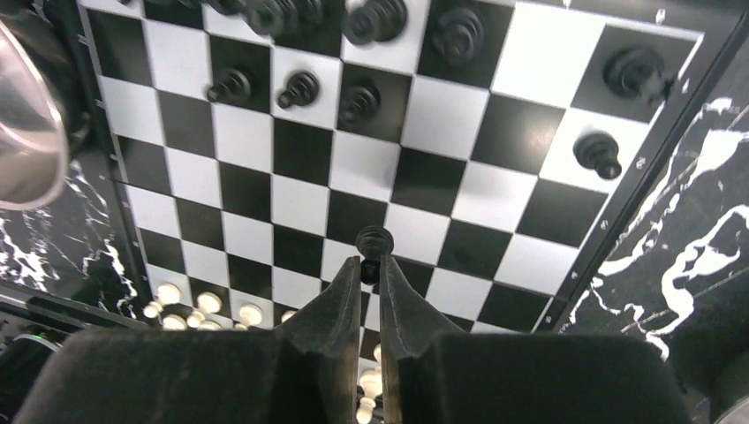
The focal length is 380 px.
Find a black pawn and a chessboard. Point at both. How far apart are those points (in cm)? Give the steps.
Black pawn: pixel (300, 92), depth ~ 16.6 cm
Chessboard: pixel (258, 178), depth ~ 20.4 cm
Offset in the image plane ~ 4.5 cm
Depth offset = 20.4 - 16.6 = 3.8 cm
Straight-line distance = sqrt(offset in the image plane**2 + depth offset**2) = sqrt(4.5**2 + 3.8**2) = 5.9 cm
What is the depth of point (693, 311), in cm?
20.6
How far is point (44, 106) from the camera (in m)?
0.228
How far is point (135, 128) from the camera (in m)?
0.205
